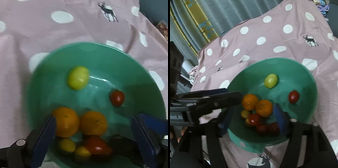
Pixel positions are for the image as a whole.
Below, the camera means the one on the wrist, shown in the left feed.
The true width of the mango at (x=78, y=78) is 3.7 centimeters.
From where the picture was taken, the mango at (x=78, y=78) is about 22.4 centimeters away.
